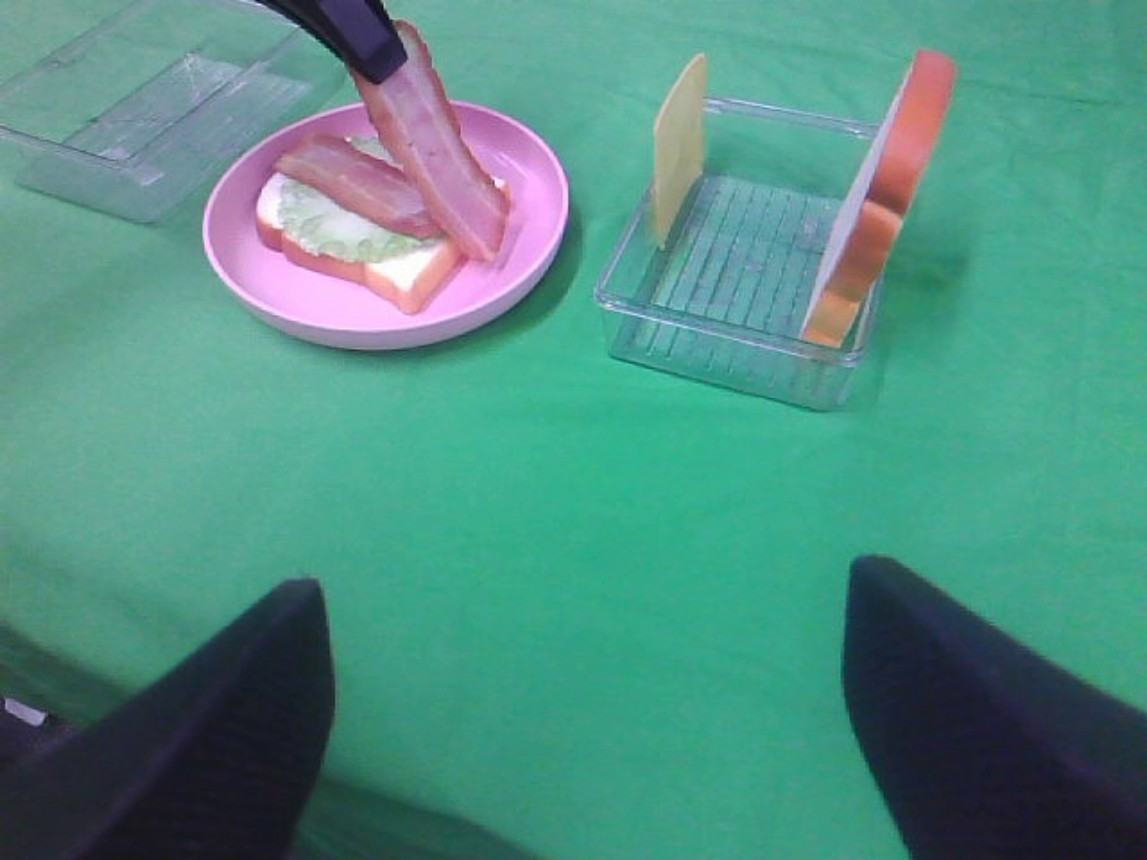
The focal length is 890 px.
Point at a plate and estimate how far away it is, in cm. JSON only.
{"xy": [319, 309], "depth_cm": 49.9}
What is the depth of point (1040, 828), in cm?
7.6
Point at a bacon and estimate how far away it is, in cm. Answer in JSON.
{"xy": [413, 115], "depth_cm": 44.0}
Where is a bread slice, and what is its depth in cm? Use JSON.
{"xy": [407, 278], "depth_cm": 48.6}
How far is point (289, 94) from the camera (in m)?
0.650
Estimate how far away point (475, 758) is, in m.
0.345
